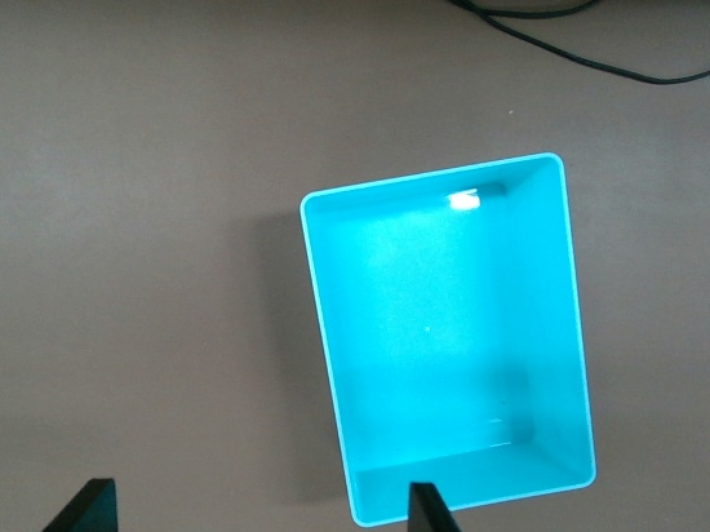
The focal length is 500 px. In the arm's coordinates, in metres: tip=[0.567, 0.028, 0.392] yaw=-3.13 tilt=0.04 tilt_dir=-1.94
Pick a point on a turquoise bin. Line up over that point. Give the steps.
Turquoise bin: at (444, 270)
Going straight down, the gripper lands at: (281, 337)
Error right in the picture ≈ 0.181 m
Error up in the picture ≈ 0.072 m
Picture right, in the arm's axes = (cos(yaw), sin(yaw)) = (cos(-3.13), sin(-3.13)) = (-1.000, -0.012)
Picture up, in the arm's axes = (-sin(yaw), cos(yaw)) = (0.012, -1.000)
Move = error right × picture right + error up × picture up = 0.181 × (-1.000, -0.012) + 0.072 × (0.012, -1.000) = (-0.180, -0.074) m
New position = tip + move = (0.567, 0.028) + (-0.180, -0.074) = (0.387, -0.046) m
Length of the move = √((-0.180)² + (-0.074)²) = 0.195 m
Lined up before the move (within 0.02 m)? 0.195 ≥ 0.02, so no
